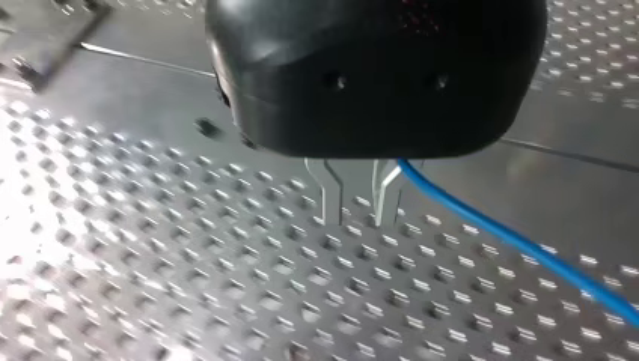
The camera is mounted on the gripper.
Which has the larger distance to the camera, the surface at x=433, y=178 or the surface at x=516, y=291?
=> the surface at x=433, y=178
I want the one farther from the camera, the surface at x=3, y=121 or the surface at x=324, y=340.
=> the surface at x=3, y=121
Is the separation between the surface at x=410, y=224 and the camera under 20 in?
=> yes
Tell me how far it is between the surface at x=64, y=194 and the surface at x=3, y=121.
=> roughly 3.3 in
Which would the camera see as farther away: the surface at x=309, y=325 or the surface at x=64, y=194?
=> the surface at x=64, y=194
Estimate the true distance between the surface at x=309, y=325 and the surface at x=324, y=340.
=> roughly 0.4 in
What's the straight distance from the surface at x=433, y=178 over to the surface at x=516, y=291?
=> roughly 3.0 in
